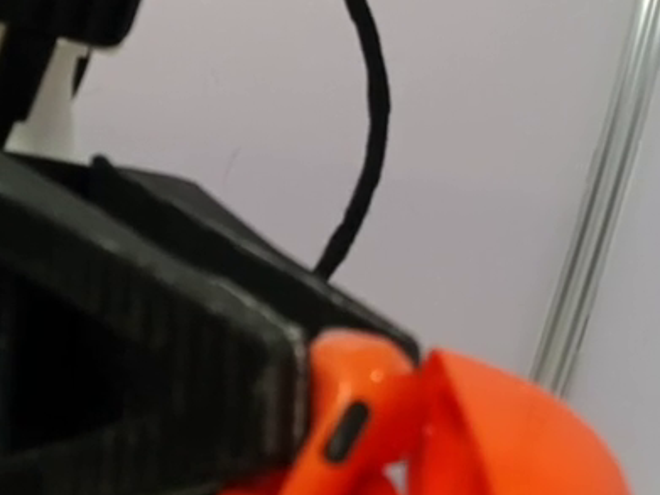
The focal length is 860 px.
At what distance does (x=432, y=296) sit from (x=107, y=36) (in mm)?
731

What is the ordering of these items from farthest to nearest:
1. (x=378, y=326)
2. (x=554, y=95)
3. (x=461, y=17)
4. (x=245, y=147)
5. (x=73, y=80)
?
(x=554, y=95) > (x=461, y=17) > (x=245, y=147) > (x=73, y=80) > (x=378, y=326)

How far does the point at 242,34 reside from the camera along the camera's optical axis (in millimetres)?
707

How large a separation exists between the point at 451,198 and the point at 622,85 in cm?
23.5

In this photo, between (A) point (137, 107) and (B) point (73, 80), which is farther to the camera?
(A) point (137, 107)

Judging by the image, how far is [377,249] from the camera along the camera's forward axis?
32.44 inches

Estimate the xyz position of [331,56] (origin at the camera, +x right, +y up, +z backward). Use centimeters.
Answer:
(0.2, 16.8, -74.7)

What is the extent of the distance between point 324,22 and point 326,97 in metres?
0.07

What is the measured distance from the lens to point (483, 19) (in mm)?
802

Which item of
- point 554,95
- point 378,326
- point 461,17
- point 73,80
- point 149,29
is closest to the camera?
point 378,326

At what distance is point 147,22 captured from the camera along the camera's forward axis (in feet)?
2.20

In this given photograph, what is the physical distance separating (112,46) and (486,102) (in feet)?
2.32

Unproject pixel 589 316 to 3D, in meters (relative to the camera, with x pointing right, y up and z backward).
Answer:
(0.285, -0.077, -0.926)

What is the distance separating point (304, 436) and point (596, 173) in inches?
34.48

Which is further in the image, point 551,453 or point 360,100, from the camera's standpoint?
point 360,100

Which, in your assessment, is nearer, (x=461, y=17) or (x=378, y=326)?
(x=378, y=326)

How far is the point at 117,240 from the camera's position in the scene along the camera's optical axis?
0.10m

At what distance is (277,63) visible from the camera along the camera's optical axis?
2.386 feet

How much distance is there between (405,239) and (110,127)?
1.009 ft

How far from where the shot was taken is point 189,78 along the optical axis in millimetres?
699

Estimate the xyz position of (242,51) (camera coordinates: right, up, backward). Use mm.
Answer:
(-74, 165, -711)

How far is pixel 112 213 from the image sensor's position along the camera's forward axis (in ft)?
0.47

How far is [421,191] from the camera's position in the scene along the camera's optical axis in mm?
827
